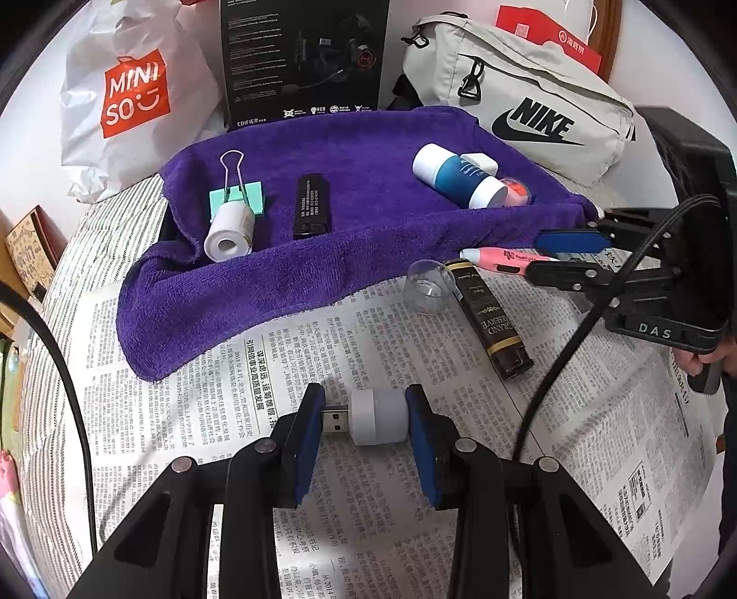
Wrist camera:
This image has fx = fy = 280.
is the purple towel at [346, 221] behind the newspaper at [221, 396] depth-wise yes
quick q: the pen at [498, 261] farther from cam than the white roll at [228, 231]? yes
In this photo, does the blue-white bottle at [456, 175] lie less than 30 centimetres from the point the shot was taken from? yes
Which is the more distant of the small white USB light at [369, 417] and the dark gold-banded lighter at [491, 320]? the dark gold-banded lighter
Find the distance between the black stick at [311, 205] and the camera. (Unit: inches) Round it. around 7 inches
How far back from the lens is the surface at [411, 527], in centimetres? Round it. around 9 centimetres
